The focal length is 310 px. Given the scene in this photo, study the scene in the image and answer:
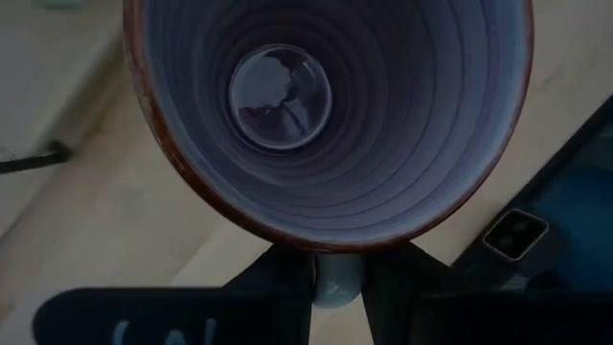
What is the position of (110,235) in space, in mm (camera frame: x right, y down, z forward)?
(-177, 53, 275)

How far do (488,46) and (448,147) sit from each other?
0.026 m

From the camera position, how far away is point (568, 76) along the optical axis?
0.284 metres

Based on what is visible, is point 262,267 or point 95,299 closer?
point 95,299

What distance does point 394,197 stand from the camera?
8.4 cm

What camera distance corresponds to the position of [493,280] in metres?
0.266

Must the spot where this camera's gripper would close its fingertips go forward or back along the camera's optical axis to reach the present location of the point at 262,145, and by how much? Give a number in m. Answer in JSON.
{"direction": "forward", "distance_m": 0.040}

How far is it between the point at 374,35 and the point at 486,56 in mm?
42

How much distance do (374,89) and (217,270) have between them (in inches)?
9.28

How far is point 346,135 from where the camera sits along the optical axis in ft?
0.420

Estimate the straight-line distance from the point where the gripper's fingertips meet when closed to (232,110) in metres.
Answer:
0.075

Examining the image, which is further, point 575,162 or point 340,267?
point 575,162

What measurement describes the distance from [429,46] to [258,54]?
0.079 m

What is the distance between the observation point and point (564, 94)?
0.287 m

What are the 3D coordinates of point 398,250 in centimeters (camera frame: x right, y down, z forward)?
(2.2, 1.8, 7.5)

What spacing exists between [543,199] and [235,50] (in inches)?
12.79

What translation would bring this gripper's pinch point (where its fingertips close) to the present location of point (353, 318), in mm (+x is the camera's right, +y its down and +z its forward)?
(34, 122, 196)

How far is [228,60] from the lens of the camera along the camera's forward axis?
0.413ft

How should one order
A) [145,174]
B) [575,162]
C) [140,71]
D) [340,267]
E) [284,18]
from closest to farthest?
[140,71]
[340,267]
[284,18]
[145,174]
[575,162]

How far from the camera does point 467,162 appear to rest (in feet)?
0.249

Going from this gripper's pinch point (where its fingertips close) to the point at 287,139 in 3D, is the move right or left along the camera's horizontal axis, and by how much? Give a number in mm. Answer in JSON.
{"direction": "left", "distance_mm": 20}

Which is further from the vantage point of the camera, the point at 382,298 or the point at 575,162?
the point at 575,162

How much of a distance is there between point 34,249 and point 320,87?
0.977 feet

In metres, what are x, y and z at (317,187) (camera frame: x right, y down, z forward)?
(0.003, 0.004, 0.106)

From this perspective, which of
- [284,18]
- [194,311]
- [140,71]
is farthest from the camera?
[284,18]

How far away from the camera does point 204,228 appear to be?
0.280 m

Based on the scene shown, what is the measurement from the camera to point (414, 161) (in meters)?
0.090
